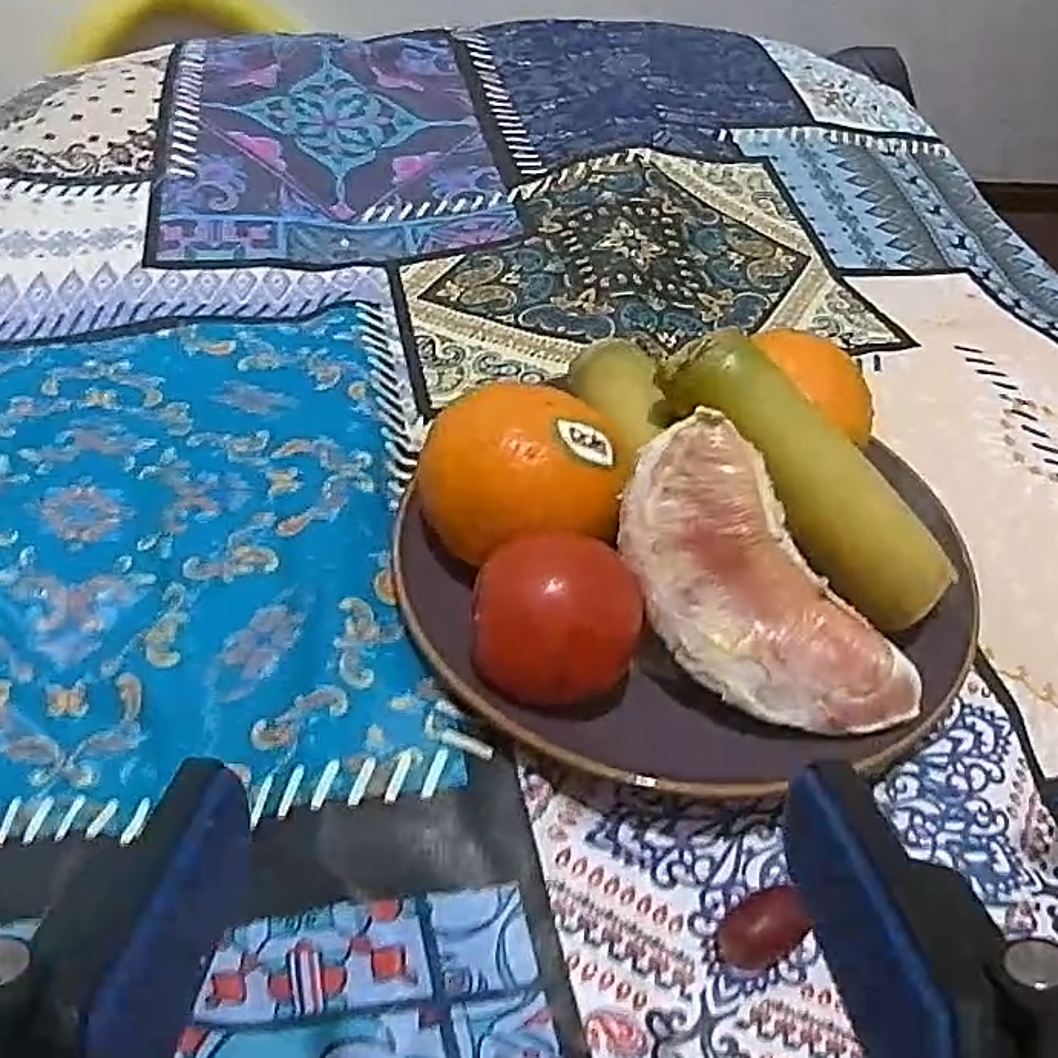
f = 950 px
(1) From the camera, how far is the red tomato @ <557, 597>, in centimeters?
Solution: 24.7 cm or so.
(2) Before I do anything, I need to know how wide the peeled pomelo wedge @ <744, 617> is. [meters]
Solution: That'd be about 0.045 m.
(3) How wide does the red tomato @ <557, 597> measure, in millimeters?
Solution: 45 mm, roughly.
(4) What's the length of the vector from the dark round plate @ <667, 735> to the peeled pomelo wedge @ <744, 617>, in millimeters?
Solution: Around 40 mm.
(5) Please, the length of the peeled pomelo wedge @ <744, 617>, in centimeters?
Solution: Estimated 9.9 cm.
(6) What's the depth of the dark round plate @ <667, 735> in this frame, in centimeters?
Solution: Somewhere near 26.2 cm.
